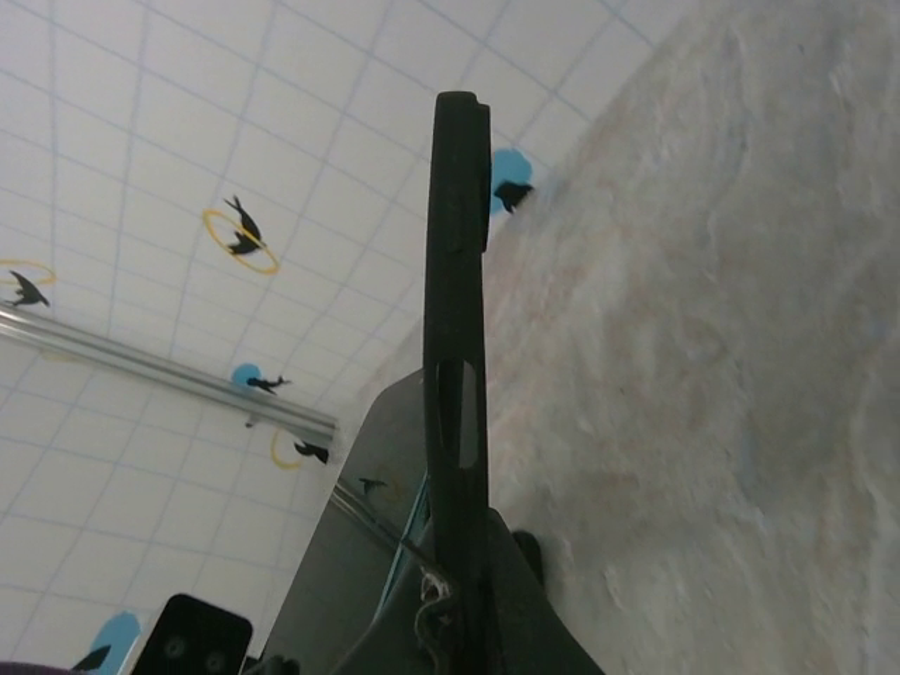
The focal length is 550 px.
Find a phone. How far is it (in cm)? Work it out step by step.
Position in the image: (198, 639)
Edge pixels: (149, 634), (251, 634)
Size in the image = 251 − 149 = 102 px
Actual size ≈ 4.1 cm
Distance from the camera = focal length × actual size ÷ size in the image = 550 × 4.1 ÷ 102 = 22.1 cm
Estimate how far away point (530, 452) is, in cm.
36.9
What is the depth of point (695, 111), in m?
0.348
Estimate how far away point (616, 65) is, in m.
0.462
